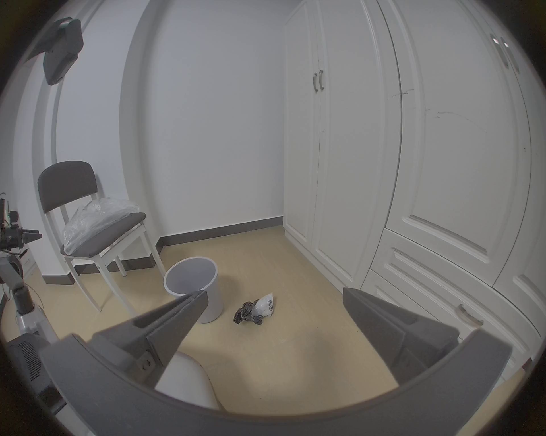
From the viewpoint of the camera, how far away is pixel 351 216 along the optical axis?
57.2cm

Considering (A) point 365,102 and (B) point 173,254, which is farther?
(B) point 173,254

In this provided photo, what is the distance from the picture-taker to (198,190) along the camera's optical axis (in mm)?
1058

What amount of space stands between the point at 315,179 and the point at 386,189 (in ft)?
1.28

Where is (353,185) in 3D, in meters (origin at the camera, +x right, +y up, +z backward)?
(0.325, 0.136, -0.535)

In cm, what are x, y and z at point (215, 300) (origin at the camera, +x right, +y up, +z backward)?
(-23.5, -33.6, -53.7)

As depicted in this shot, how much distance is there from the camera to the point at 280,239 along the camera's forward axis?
1.24 meters

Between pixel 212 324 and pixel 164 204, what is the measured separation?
93.4 centimetres

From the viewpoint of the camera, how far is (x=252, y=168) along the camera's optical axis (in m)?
1.16

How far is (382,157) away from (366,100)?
0.731 ft

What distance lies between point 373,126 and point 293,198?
2.197 ft

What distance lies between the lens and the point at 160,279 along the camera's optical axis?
0.75 m

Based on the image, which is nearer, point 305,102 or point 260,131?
point 305,102

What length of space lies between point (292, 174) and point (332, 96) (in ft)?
1.74

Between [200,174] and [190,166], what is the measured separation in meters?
0.10

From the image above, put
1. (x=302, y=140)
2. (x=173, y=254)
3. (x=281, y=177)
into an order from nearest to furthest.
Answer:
(x=302, y=140) → (x=173, y=254) → (x=281, y=177)

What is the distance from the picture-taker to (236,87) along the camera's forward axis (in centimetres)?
85.3

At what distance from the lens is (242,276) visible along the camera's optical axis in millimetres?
837

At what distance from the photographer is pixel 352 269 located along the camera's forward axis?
1.977 feet

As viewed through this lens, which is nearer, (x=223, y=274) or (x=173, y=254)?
(x=223, y=274)

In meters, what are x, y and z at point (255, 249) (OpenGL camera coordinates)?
(-0.131, -0.234, -1.095)

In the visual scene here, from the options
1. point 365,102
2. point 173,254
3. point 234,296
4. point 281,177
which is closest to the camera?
point 365,102

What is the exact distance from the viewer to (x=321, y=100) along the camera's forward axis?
0.57 metres
